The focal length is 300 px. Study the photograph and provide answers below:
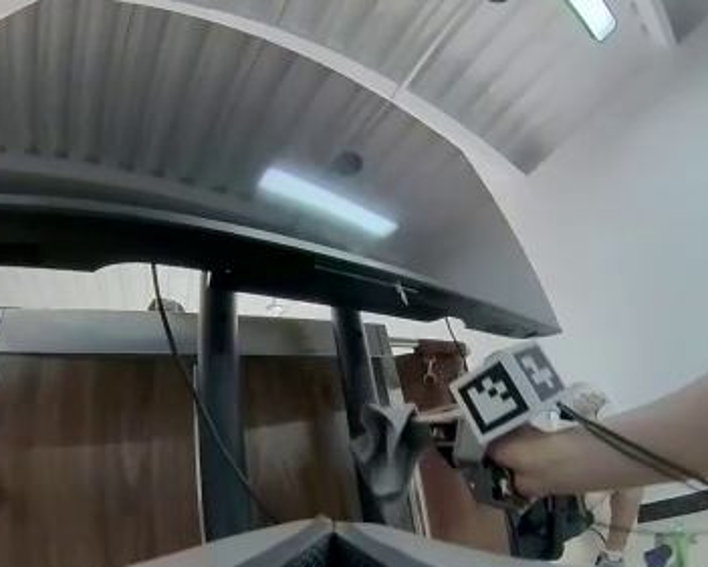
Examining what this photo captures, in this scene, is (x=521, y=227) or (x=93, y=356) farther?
(x=521, y=227)

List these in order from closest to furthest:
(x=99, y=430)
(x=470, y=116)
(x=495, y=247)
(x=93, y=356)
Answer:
1. (x=99, y=430)
2. (x=93, y=356)
3. (x=495, y=247)
4. (x=470, y=116)

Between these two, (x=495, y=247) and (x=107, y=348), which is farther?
(x=495, y=247)

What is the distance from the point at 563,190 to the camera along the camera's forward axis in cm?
251.8

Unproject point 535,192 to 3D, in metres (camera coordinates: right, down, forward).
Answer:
(1.707, -0.928, 2.763)

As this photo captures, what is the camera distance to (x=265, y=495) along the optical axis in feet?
1.254

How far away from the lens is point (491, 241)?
70.5 cm

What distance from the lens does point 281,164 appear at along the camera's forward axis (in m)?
0.393

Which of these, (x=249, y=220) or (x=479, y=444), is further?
(x=249, y=220)

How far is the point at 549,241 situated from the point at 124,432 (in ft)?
10.105

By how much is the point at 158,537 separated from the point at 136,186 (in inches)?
18.02

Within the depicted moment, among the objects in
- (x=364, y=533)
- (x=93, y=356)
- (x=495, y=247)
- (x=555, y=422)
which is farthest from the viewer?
(x=495, y=247)

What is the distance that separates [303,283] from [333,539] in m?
0.290

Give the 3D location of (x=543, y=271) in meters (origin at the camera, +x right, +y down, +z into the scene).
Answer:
(1.650, -0.171, 2.509)

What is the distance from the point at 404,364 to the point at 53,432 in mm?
701

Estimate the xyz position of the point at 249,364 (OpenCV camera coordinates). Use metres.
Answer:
(-0.187, 0.138, 0.506)

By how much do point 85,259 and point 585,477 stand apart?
1.638 ft

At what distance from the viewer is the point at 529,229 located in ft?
8.944

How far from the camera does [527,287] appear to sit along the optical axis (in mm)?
704

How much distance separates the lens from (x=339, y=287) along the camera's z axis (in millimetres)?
374

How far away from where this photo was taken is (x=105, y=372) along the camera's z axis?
15.26 inches

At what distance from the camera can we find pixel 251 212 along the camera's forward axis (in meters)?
0.307

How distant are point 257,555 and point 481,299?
50.3 centimetres
